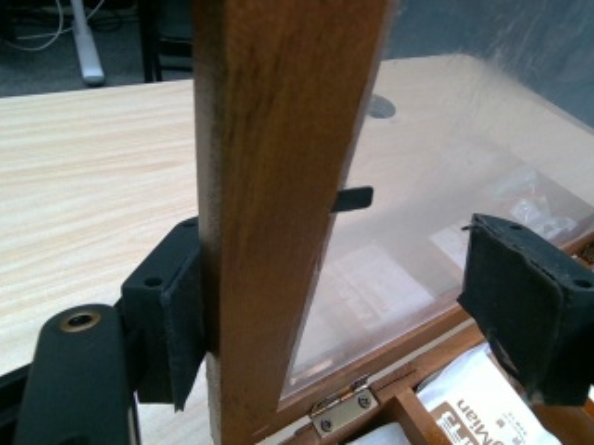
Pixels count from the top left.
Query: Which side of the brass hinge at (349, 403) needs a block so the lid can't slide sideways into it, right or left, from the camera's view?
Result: Right.
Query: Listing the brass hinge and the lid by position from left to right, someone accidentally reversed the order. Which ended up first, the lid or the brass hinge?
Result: The lid.
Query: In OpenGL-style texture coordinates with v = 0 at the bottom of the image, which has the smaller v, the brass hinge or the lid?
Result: The brass hinge.
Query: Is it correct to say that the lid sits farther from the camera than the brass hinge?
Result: No.
